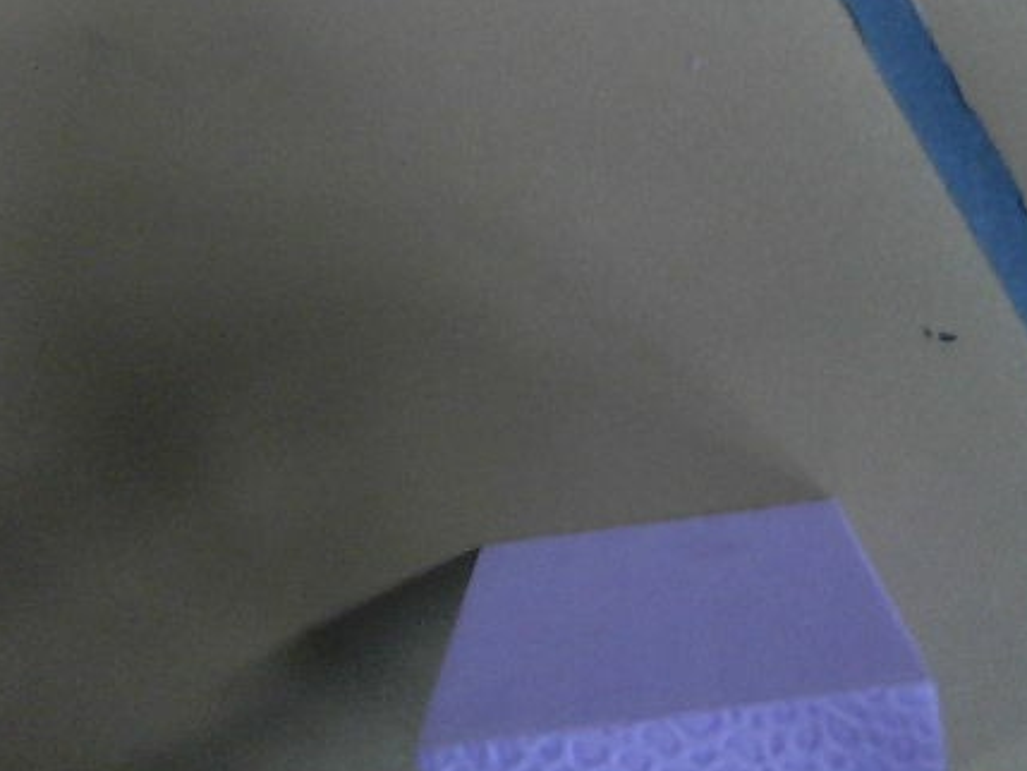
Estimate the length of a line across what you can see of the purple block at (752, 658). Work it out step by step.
Actual size ~ 6.1 cm
Edge pixels: (446, 658), (920, 658)
Size in the image = 920 - 446 = 474 px
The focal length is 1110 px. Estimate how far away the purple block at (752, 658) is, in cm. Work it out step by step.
Depth = focal length * actual size / size in the image = 1110 * 6.1 / 474 = 14.3 cm
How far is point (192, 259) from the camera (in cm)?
18.3
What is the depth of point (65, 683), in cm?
19.3
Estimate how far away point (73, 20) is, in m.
0.179
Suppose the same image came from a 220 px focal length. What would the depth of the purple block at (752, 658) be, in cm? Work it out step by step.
Depth = focal length * actual size / size in the image = 220 * 6.1 / 474 = 2.8 cm
